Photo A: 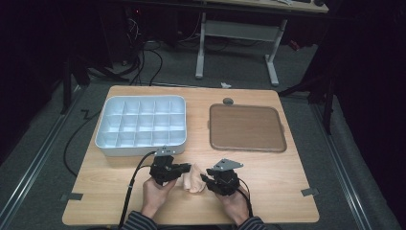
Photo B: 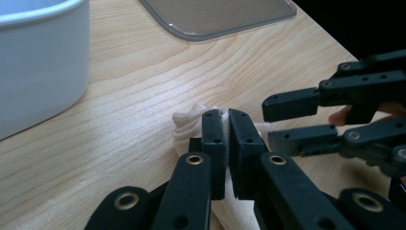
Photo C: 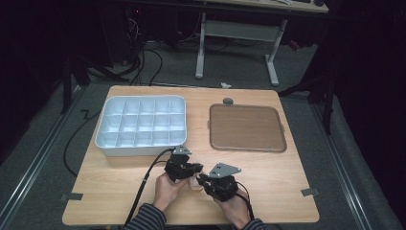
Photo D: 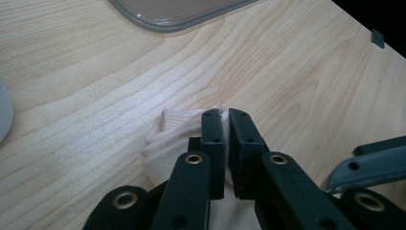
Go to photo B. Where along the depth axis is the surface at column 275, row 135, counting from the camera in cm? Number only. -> 13.2
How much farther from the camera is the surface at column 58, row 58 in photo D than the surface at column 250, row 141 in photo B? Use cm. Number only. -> 5.7
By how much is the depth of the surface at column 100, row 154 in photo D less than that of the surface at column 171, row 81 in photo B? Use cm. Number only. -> 7.1
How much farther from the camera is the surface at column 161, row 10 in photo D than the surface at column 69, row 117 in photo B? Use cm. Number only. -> 5.1
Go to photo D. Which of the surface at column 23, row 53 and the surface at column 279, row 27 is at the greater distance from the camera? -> surface at column 279, row 27
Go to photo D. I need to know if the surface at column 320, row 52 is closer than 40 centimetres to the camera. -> Yes
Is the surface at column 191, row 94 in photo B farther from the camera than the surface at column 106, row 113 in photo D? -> Yes
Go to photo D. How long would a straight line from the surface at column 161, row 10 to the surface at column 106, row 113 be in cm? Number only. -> 11.1
